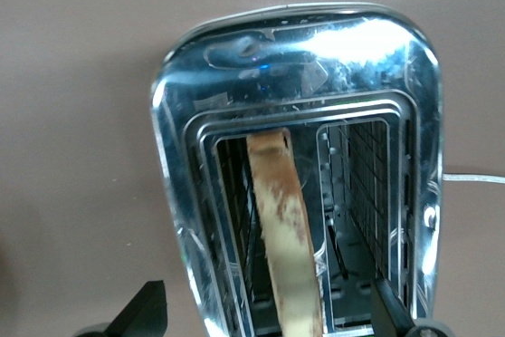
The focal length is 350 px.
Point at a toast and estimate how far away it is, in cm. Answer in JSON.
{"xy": [285, 248], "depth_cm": 15.0}
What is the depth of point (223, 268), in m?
0.21
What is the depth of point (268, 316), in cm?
23.5
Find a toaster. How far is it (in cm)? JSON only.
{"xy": [299, 39], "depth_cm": 16.0}
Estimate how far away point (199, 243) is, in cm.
19.6
